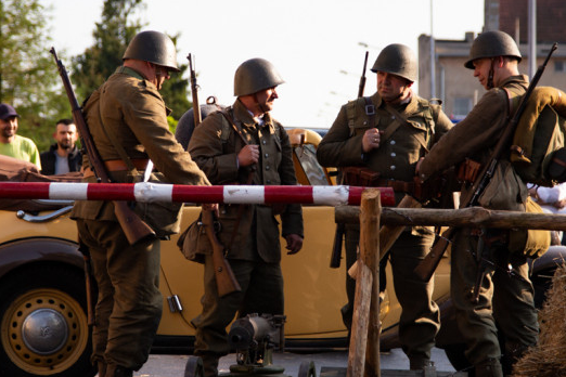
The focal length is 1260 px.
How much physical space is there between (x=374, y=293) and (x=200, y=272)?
1806 mm

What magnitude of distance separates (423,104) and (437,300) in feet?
4.30

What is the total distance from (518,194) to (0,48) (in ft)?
182

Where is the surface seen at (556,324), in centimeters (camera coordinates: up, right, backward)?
(-67, 135, -619)

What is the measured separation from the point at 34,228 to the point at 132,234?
1.26 m

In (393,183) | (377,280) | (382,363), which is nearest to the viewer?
(377,280)

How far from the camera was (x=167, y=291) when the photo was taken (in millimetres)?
8141

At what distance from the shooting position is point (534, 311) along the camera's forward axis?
769 cm

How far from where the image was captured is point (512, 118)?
7363 millimetres

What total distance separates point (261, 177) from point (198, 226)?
55 centimetres

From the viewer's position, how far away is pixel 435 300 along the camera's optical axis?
839 cm

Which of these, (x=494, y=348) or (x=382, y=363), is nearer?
(x=494, y=348)

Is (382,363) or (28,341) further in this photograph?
(382,363)

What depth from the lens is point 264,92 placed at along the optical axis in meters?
7.86

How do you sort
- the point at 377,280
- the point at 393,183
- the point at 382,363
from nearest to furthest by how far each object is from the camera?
the point at 377,280 → the point at 393,183 → the point at 382,363

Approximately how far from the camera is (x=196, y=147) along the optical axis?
793 cm

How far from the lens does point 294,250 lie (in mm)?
7741

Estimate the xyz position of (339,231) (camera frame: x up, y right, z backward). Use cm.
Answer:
(-27, 35, -782)

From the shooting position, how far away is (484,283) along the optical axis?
7350mm

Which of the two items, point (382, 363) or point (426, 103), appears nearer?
point (426, 103)

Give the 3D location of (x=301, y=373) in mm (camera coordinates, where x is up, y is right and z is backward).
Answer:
(-1000, 103, -6793)

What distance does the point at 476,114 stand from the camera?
24.3 ft

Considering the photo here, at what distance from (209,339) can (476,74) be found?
2.40 metres
